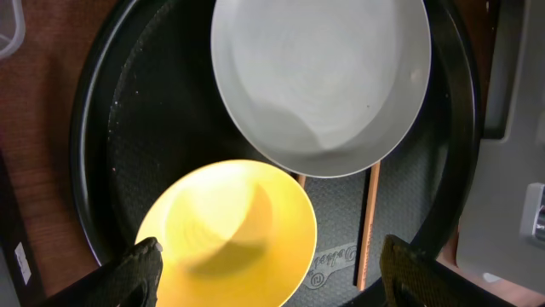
lateral and vertical gripper move to the pale green plate at (319, 77): right 4.0 cm and up 2.9 cm
the yellow bowl at (226, 230) left-right offset from the jaws: left 3.6 cm
fingers to the yellow bowl at (226, 230) forward along the gripper's pointing direction: 10.1 cm
